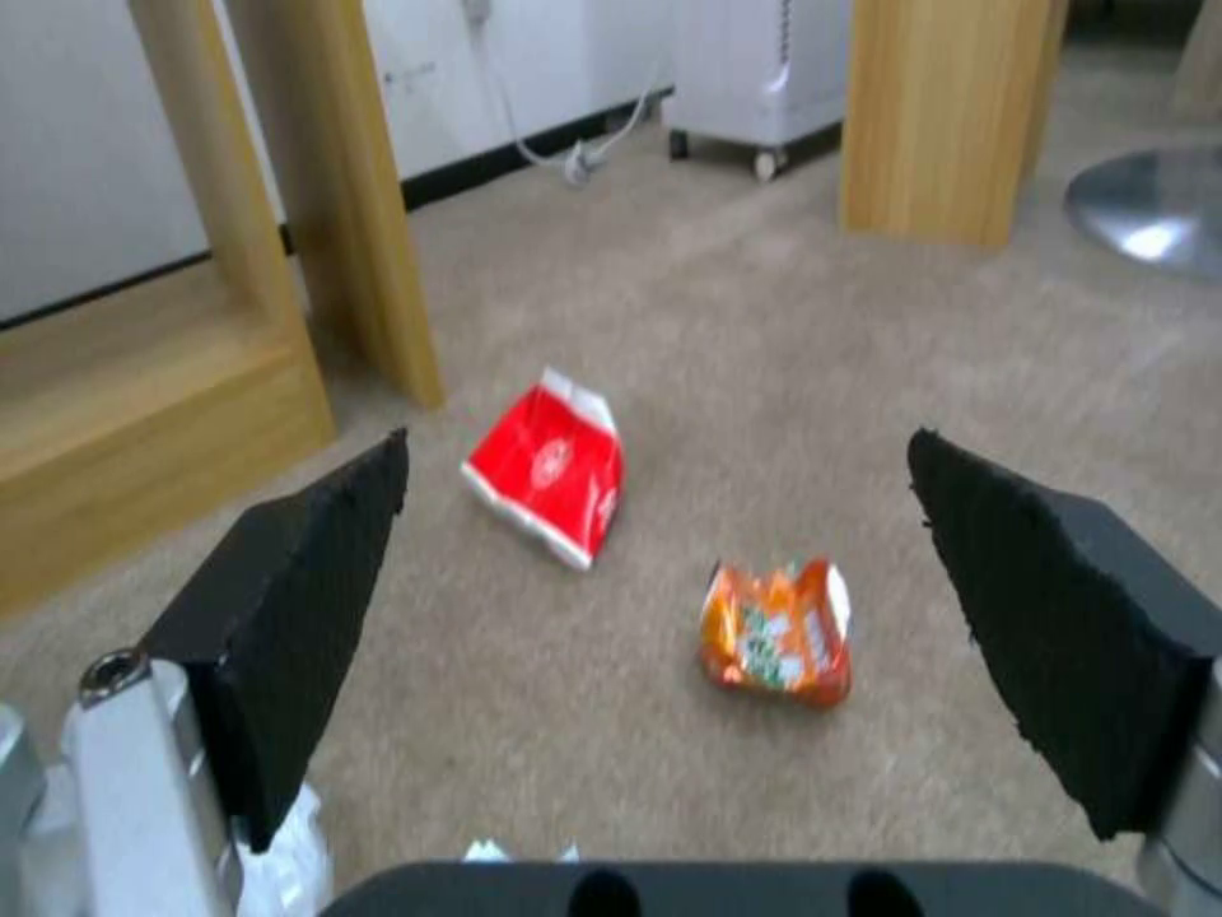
In the real world, how wide is the orange wrapper, in centimeters? Digits only.
=> 8.9
Depth reading at the orange wrapper, in centimeters? Digits only.
=> 39.3
